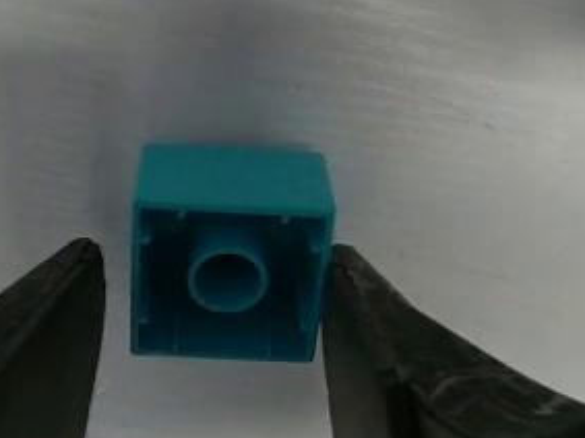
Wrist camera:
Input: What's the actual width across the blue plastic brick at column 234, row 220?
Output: 1.2 inches
